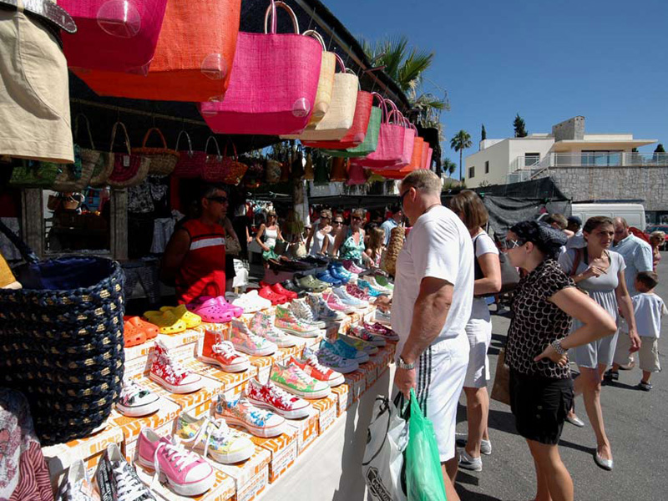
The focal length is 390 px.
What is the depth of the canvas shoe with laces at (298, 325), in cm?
284.8
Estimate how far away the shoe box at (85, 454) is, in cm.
132.0
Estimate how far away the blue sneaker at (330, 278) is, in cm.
415.6
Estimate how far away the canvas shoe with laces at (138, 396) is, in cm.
161.7
